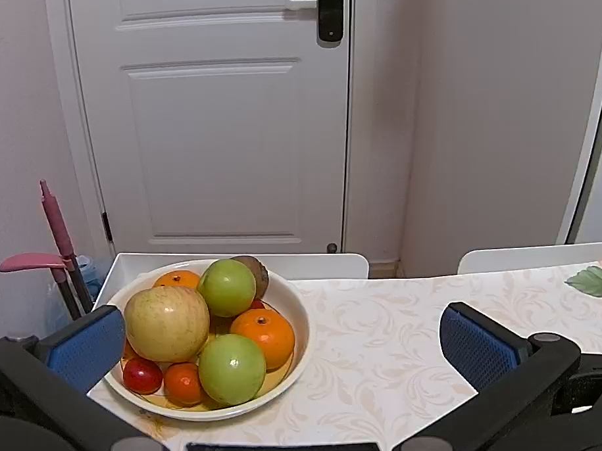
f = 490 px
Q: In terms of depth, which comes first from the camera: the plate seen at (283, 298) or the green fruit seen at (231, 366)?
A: the green fruit
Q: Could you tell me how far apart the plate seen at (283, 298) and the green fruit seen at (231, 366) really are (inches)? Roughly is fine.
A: 5 in
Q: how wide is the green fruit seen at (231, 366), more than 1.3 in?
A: yes
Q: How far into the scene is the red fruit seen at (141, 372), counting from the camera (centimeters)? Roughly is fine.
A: 37 cm
